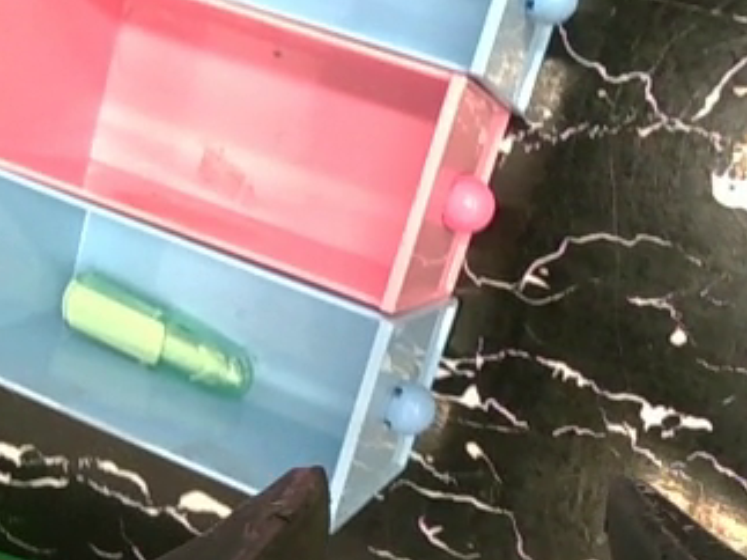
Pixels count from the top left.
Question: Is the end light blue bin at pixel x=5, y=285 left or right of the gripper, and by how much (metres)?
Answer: left: 0.183m

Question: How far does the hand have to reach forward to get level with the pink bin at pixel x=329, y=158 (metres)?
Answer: 0.208m

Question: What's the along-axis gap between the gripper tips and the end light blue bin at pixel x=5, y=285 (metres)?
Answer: 0.168m

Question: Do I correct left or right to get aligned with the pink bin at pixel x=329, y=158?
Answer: left

